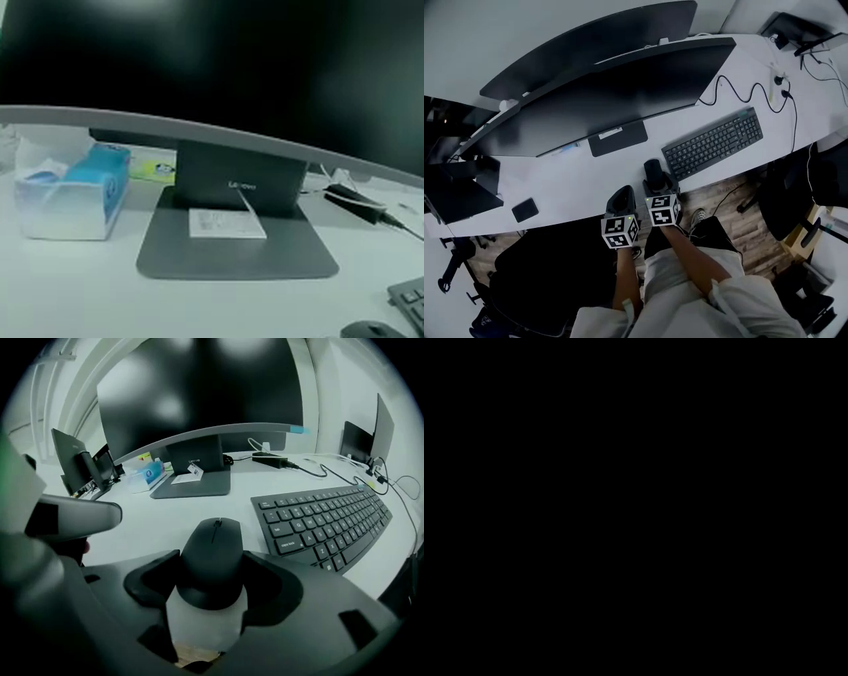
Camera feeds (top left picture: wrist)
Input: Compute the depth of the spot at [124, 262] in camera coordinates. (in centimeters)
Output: 23.3
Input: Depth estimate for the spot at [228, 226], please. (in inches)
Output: 11.4
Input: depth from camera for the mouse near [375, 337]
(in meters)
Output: 0.127
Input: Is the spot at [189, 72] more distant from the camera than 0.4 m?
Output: no
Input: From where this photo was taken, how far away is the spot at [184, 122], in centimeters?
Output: 22.5
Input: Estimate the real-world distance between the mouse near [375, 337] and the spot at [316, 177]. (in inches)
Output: 18.0
